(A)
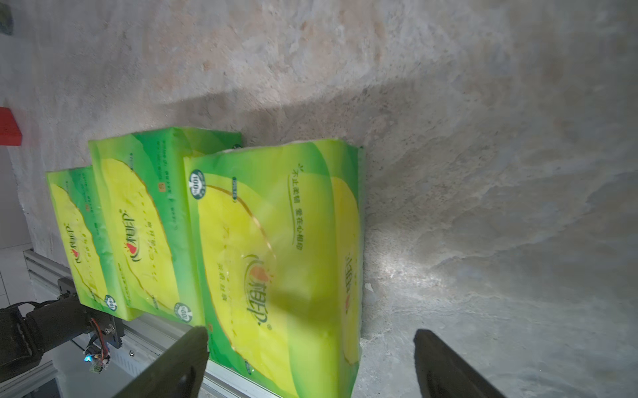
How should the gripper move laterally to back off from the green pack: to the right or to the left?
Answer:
right
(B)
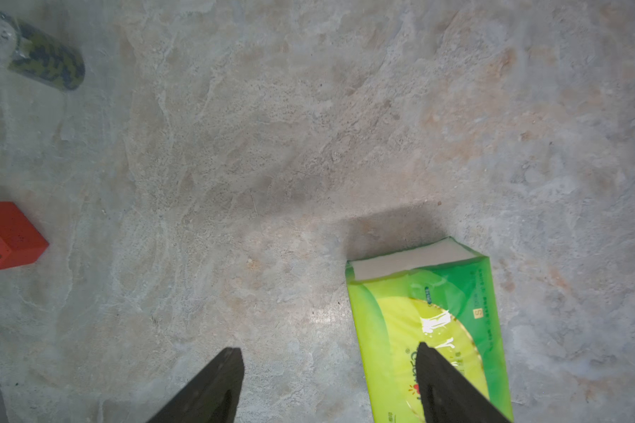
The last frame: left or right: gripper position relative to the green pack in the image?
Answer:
left
